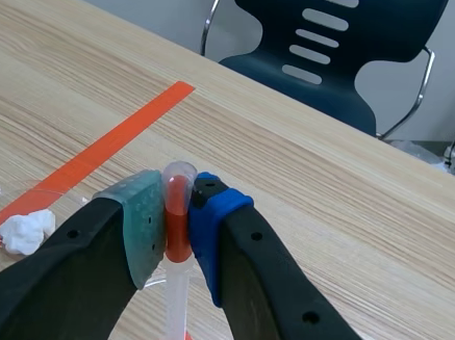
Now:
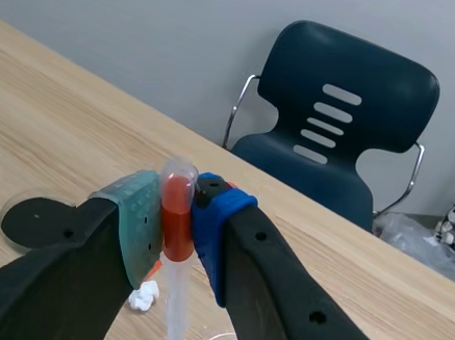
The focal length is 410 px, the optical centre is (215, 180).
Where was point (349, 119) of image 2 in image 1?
[344, 26]
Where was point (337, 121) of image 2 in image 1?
[331, 30]
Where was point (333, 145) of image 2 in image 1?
[328, 60]
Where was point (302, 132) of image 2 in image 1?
[291, 48]
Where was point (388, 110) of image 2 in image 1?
[391, 10]
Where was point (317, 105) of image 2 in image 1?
[306, 12]
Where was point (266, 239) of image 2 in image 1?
on the gripper
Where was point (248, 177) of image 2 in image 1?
[210, 76]
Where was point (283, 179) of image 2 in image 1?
hidden
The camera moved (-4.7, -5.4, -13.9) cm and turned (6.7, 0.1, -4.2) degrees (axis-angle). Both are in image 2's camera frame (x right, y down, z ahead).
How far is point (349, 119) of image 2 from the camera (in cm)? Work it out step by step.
In image 1: (344, 26)
Lens distortion: small
With the camera's turn undone = (344, 26) rotated by (-6.7, -0.1, 4.2) degrees = (348, 88)
Parallax in y = 88 - 119 = -31 px
Pixels from centre = 88 - 180 = -92 px
Depth = (focal length * move down - pixels from centre * move ahead) / parallax = (410 * (-5.4) - (-92) * (-13.9)) / (-31) = (-2214 - 1278.8) / (-31) = -3492.8 / (-31) = 112.7 cm
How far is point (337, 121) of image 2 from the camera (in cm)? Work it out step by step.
In image 1: (331, 30)
Lens distortion: small
With the camera's turn undone = (331, 30) rotated by (-6.7, -0.1, 4.2) degrees = (335, 91)
Parallax in y = 91 - 121 = -30 px
Pixels from centre = 91 - 180 = -89 px
Depth = (focal length * move down - pixels from centre * move ahead) / parallax = (410 * (-5.4) - (-89) * (-13.9)) / (-30) = (-2214 - 1237.1) / (-30) = -3451.1 / (-30) = 115.0 cm
